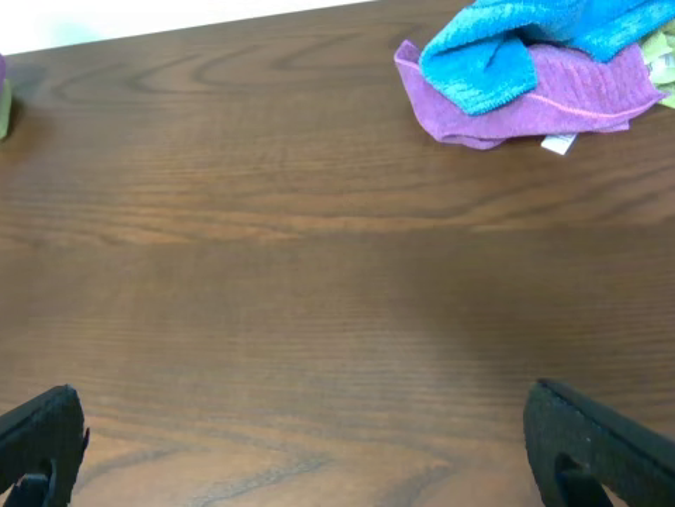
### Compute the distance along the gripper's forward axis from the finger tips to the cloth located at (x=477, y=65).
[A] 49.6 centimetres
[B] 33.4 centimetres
B

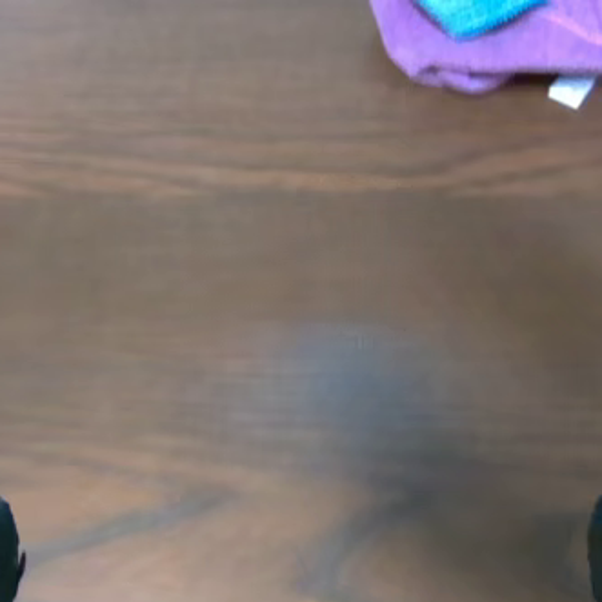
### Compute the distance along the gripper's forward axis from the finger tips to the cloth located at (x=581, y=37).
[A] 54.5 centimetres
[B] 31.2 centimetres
B

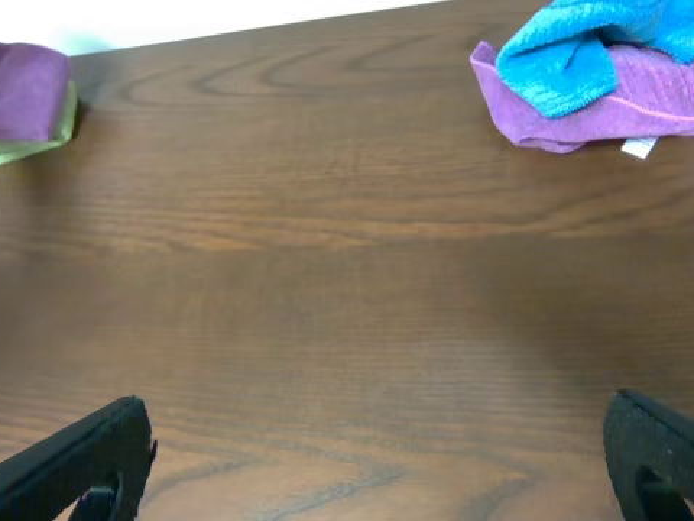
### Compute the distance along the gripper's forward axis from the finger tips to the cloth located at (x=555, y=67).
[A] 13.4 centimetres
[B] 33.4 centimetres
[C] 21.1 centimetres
B

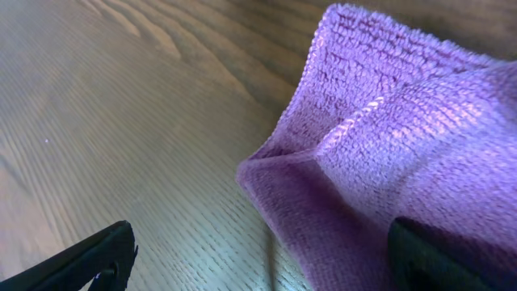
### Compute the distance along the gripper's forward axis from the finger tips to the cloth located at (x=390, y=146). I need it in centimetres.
1.6 centimetres

